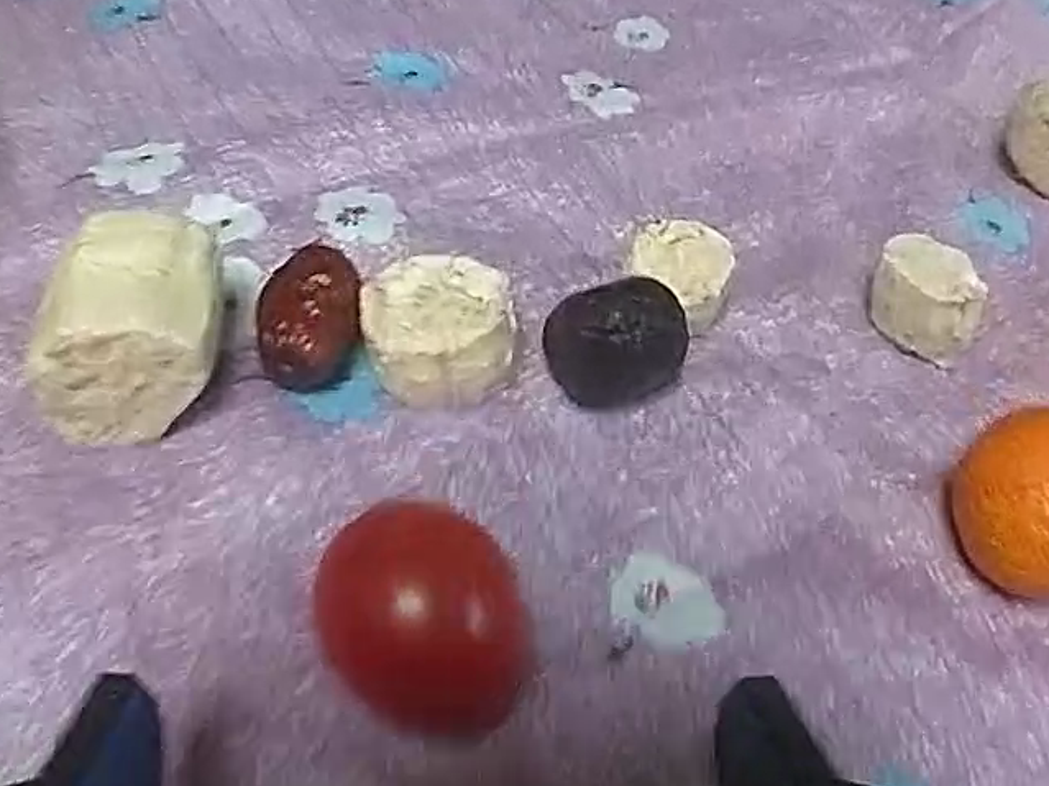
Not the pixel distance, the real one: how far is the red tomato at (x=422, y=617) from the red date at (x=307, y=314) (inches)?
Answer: I get 3 inches.
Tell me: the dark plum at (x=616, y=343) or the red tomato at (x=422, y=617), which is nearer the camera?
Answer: Closer: the red tomato
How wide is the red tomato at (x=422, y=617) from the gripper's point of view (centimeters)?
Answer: I'd say 3 centimeters.
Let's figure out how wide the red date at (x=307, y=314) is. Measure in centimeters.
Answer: Around 2 centimeters, I'd say.
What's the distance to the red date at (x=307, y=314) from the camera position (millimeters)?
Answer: Maybe 172 millimeters.
